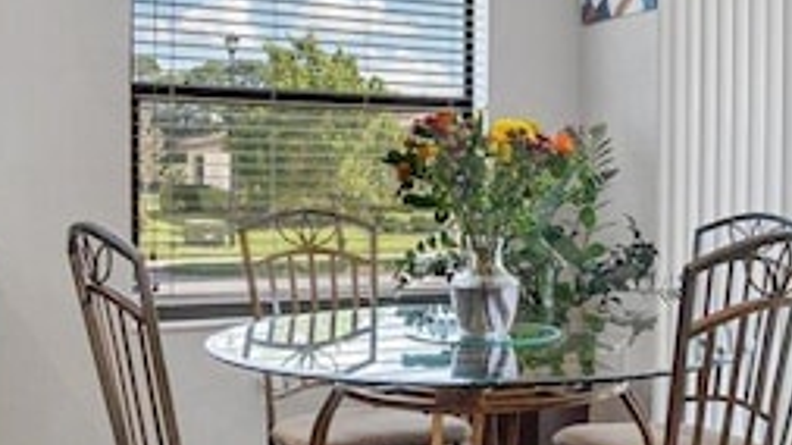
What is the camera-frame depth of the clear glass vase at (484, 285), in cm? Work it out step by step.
Edges: (485, 241), (485, 341)
Physical span across the line of sight ≈ 22.8 cm
Span in pixels = 341 - 241 = 100 px
Focal length ≈ 1160 px
Distance = focal length * physical span / span in pixels = 1160 * 22.8 / 100 = 264.5 cm
